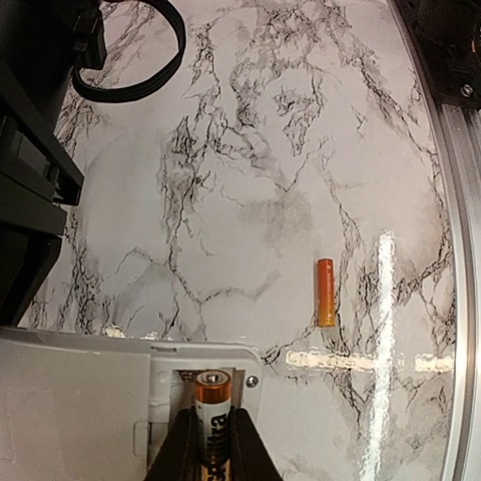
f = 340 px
[request] If the robot clears objects from right to left in the image, which does it pick first, the gold-tipped battery @ (213, 385) or the orange-red battery @ (325, 266)?
[reply] the orange-red battery
[request] Viewed from the camera, which direction does the orange-red battery @ (325, 266) move if it trades places with the gold-tipped battery @ (213, 385): right or left?
[reply] left
